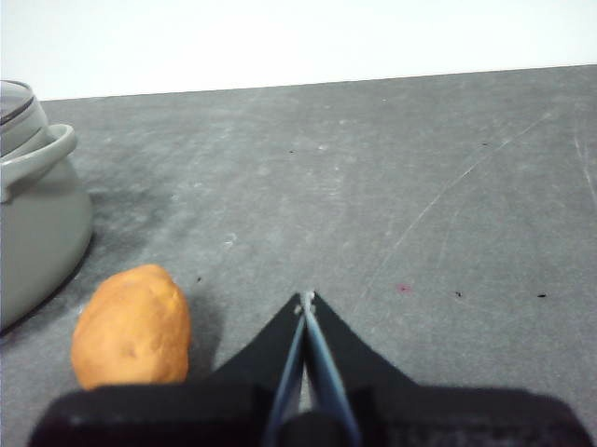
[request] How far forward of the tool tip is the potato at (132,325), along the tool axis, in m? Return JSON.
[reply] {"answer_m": 0.075}
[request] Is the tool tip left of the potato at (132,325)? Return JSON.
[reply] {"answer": false}
